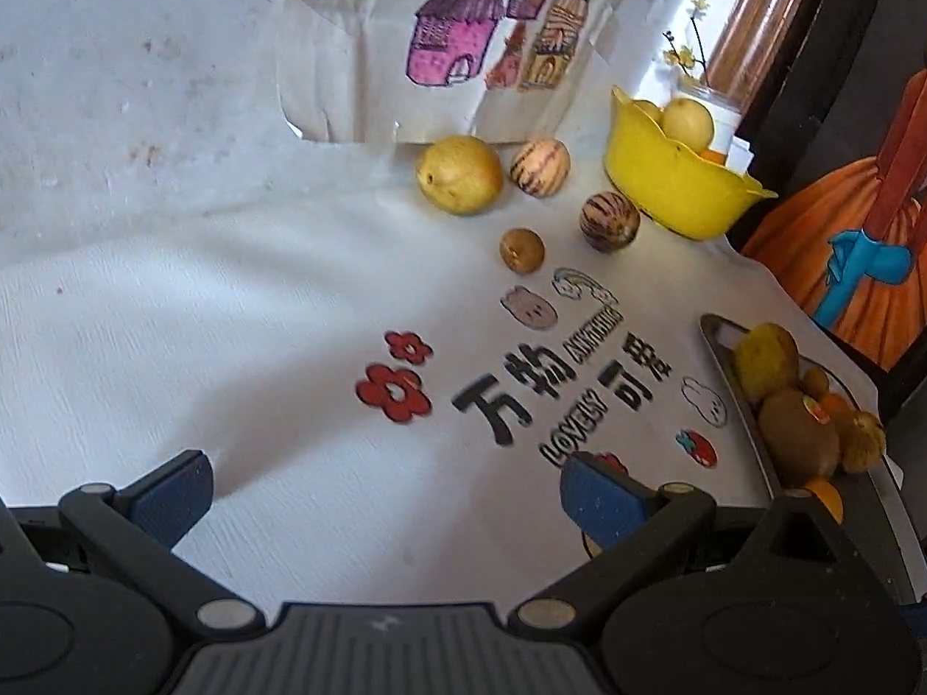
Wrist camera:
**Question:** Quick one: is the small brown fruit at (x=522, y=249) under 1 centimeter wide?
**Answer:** no

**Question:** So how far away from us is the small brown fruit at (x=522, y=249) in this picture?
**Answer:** about 0.318 meters

